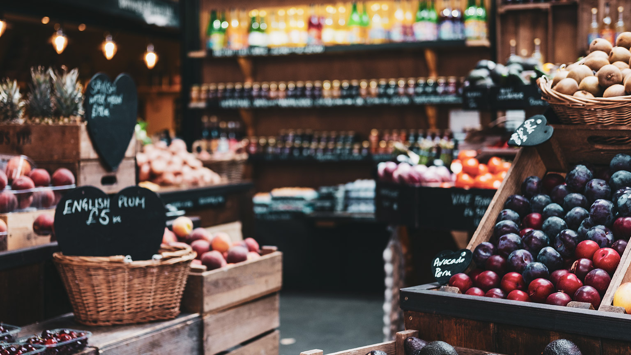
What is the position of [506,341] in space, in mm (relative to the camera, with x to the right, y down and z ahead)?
(446, 384, 1419)

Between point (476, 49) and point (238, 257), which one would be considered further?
point (476, 49)

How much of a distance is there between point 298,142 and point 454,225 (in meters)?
2.71

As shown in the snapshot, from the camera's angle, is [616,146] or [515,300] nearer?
[515,300]

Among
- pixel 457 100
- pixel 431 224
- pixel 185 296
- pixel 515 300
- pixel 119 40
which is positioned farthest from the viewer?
pixel 119 40

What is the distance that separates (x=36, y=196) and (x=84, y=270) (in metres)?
0.49

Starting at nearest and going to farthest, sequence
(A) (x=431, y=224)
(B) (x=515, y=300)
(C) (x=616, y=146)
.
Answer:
1. (B) (x=515, y=300)
2. (C) (x=616, y=146)
3. (A) (x=431, y=224)

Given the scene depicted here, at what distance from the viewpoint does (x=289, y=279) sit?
17.4 ft

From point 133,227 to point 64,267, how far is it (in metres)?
0.28

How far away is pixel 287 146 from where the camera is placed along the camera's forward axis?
5.64m

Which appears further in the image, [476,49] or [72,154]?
[476,49]

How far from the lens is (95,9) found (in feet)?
17.6

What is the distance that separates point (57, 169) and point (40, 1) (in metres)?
3.92

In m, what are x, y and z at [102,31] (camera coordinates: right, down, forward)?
(-3.25, -2.23, 9.23)

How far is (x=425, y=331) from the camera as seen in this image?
155 centimetres

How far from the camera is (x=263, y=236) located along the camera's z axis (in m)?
5.29

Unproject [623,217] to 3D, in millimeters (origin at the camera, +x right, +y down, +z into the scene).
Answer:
(779, 102, 1533)

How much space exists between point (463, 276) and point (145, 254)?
124cm

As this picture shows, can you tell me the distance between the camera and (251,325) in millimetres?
2680

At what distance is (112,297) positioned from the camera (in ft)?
6.93

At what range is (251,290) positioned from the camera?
2650mm

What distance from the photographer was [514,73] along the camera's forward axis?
123 inches

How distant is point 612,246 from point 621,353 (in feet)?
1.11
